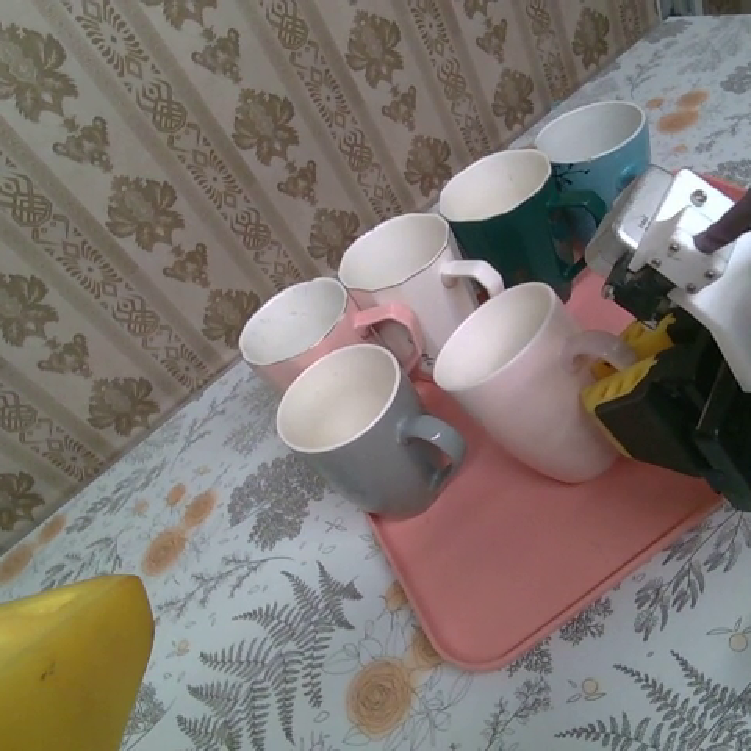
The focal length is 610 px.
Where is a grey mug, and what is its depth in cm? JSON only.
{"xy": [366, 449], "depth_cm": 33.4}
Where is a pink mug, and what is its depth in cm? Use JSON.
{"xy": [312, 319], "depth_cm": 43.4}
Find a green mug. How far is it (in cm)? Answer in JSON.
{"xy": [513, 219], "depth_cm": 40.1}
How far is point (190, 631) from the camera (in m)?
0.417
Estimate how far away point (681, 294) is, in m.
0.203
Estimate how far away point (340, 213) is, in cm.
66.9
